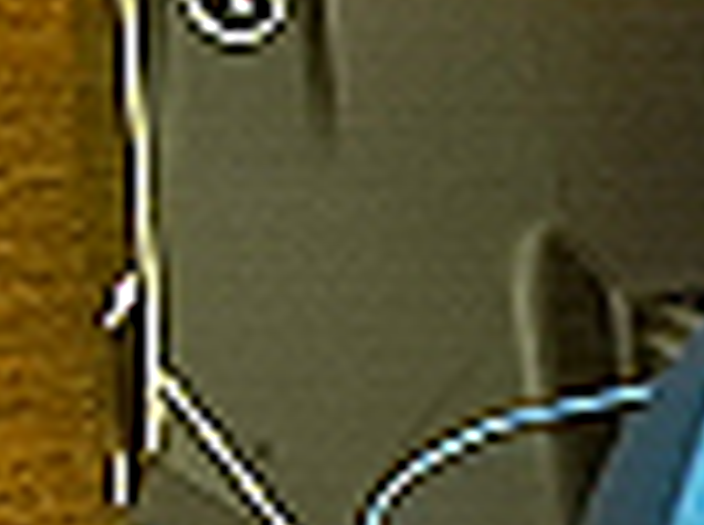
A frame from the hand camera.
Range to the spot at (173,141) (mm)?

471 mm

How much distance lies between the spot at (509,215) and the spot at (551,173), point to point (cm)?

3.6 cm

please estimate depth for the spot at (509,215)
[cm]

50.3 cm

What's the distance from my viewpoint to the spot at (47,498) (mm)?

721 mm

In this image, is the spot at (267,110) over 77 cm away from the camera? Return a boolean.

false

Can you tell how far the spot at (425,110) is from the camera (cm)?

50.6 cm

